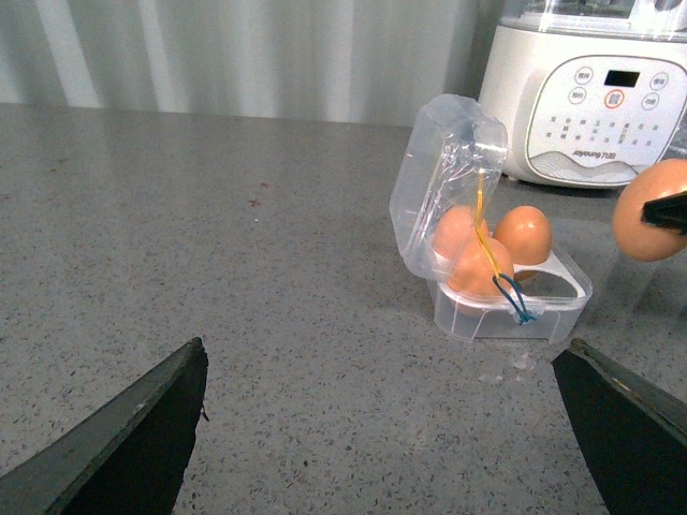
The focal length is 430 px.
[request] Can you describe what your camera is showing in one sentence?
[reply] A clear plastic egg container with its lid open holds several brown eggs on a speckled grey surface, with a white appliance behind it and another egg at the right edge by a dark gripper tip.
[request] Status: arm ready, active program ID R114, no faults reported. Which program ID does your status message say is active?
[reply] R114
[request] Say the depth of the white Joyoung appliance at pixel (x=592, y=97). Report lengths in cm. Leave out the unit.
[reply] 43.0
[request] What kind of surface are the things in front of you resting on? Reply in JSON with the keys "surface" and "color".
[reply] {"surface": "speckled countertop or tabletop", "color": "grey"}
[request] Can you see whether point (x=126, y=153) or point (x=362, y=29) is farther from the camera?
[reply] point (x=362, y=29)
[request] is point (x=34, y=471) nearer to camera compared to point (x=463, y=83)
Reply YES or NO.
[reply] YES.
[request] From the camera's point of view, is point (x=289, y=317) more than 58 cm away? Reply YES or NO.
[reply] NO.
